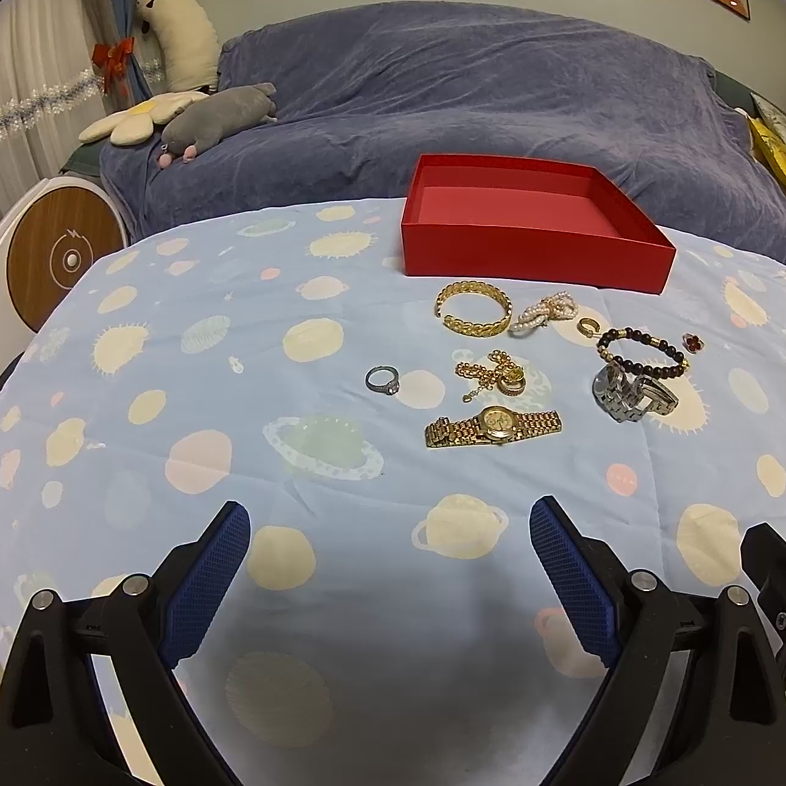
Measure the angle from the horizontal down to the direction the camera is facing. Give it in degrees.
49 degrees
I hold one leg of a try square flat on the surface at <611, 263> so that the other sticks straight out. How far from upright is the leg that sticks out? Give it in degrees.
89 degrees
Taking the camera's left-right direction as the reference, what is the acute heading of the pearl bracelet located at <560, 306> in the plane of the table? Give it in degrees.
30 degrees
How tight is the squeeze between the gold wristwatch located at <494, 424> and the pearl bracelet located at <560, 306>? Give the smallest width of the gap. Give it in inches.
2.6 inches
